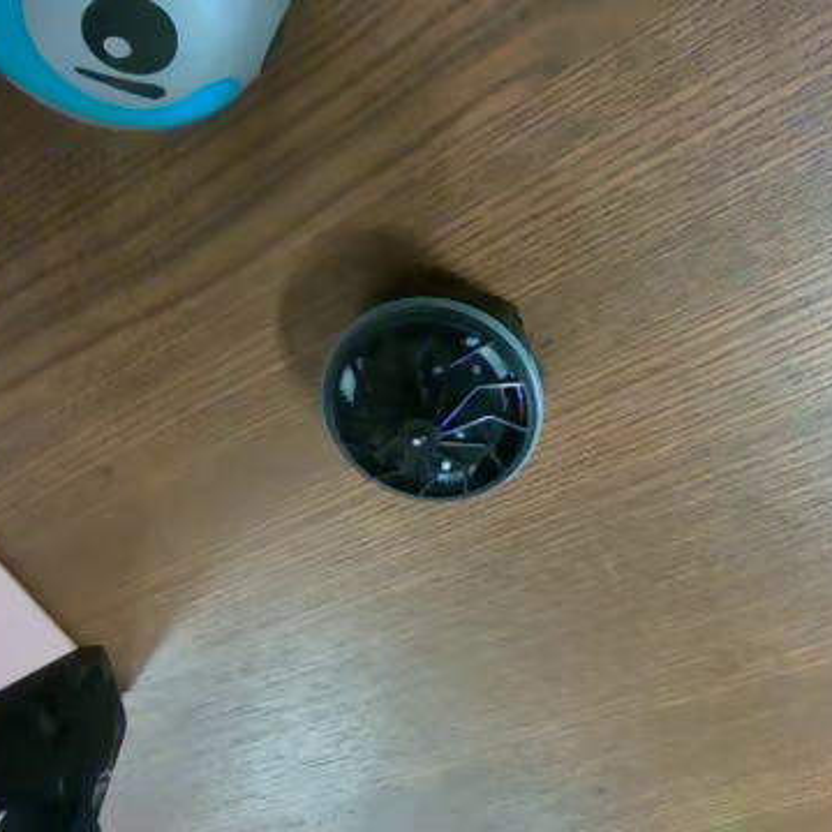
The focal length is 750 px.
Q: To place a caption next to the blue toy located at (142, 65) outside the gap between the blue toy located at (142, 65) and the gripper, should it sit to the left or right of the blue toy located at (142, 65)?
A: Left.
Q: To correct an aim that landed on the blue toy located at (142, 65) when the black round disc toy located at (433, 382) was the target, which way in the image should it move, right or left?
A: Right.
